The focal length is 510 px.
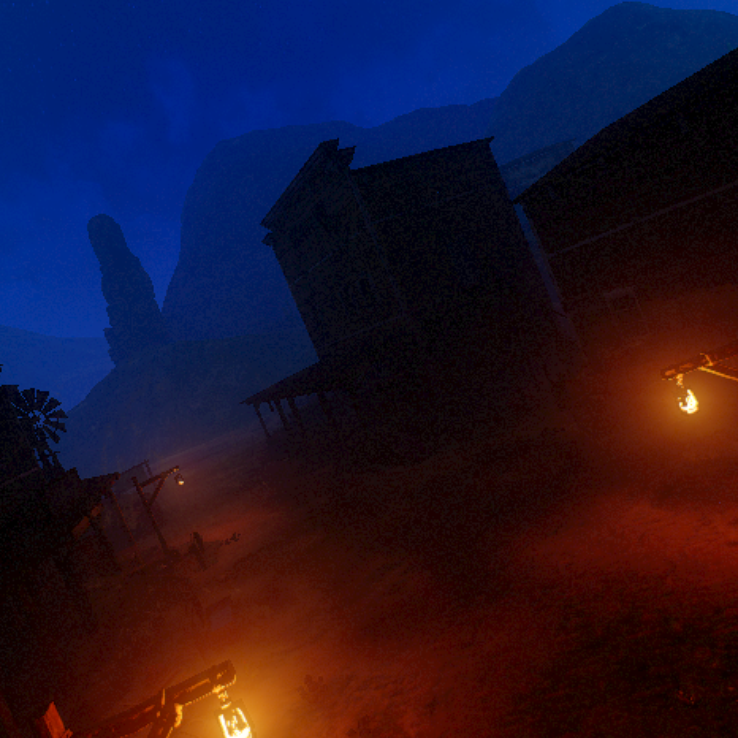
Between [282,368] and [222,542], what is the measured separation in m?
46.1

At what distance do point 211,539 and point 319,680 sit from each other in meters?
11.7

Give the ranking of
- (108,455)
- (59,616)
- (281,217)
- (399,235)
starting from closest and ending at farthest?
(59,616) → (399,235) → (281,217) → (108,455)

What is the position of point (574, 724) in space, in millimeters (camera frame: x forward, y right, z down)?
(6334, 2417, 4220)

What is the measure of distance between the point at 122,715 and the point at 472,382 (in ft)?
63.4

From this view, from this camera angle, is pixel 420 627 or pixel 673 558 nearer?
pixel 673 558

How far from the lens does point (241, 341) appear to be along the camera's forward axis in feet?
219

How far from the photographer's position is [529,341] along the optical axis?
20746 millimetres

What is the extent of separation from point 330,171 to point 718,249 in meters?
14.5

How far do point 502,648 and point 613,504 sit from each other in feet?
14.1

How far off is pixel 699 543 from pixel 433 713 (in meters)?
5.01

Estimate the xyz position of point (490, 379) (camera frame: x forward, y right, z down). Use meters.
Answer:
(22.66, 5.25, 0.41)

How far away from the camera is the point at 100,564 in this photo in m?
16.1

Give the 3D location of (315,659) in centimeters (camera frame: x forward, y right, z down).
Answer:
(944, -100, 533)

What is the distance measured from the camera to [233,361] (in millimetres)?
63319

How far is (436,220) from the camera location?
2238cm

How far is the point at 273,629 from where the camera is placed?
36.3 ft

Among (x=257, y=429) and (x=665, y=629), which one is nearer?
(x=665, y=629)

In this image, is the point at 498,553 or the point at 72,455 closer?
the point at 498,553

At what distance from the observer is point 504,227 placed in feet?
79.5

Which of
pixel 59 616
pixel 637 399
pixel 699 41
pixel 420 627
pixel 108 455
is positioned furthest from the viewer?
pixel 699 41

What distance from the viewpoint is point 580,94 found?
261ft

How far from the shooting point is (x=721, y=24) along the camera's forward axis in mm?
77953
